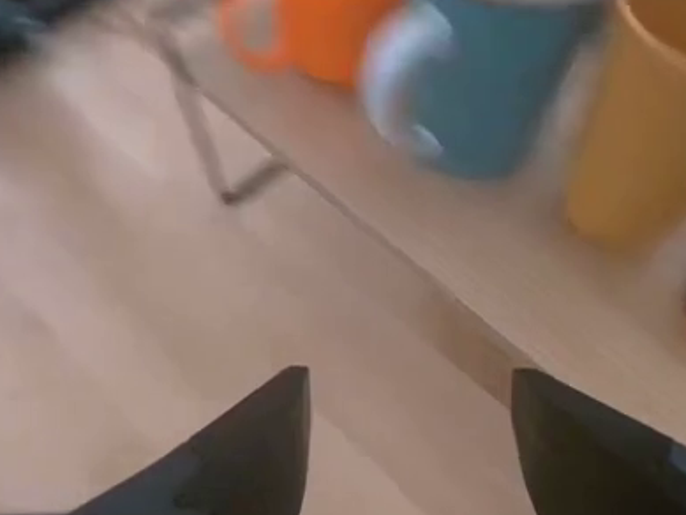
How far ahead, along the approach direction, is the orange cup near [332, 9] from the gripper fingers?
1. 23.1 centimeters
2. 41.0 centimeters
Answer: 1
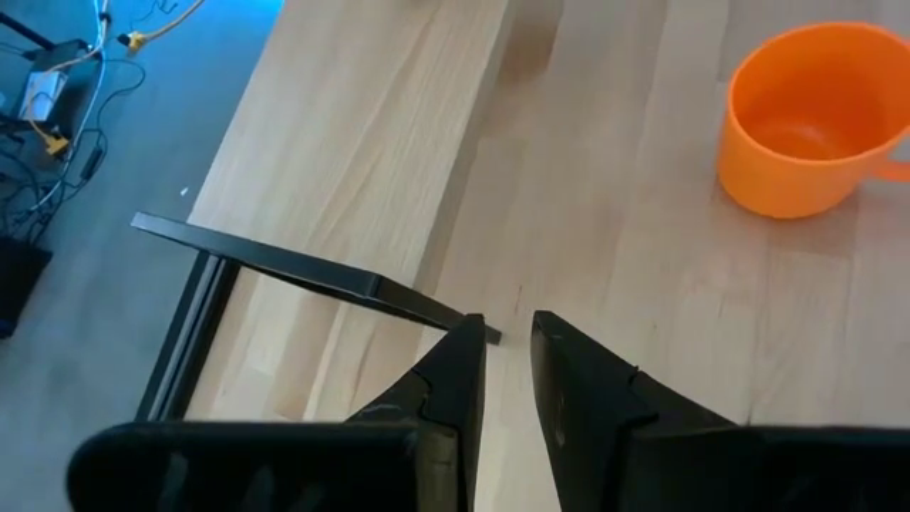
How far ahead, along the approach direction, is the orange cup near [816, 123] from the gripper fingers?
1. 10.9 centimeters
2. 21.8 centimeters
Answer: 2
